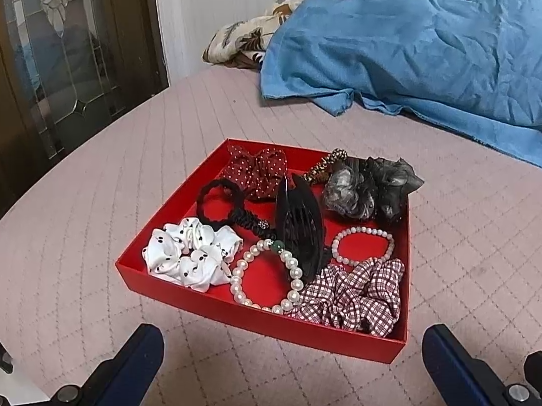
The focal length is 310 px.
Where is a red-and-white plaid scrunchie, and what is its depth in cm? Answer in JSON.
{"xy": [359, 300], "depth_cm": 21.2}
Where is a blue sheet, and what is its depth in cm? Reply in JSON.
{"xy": [503, 66], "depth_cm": 42.2}
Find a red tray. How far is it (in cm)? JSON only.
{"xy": [264, 280], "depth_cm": 26.2}
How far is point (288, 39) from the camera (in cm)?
58.7
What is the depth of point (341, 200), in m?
0.299
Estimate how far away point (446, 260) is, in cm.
29.1
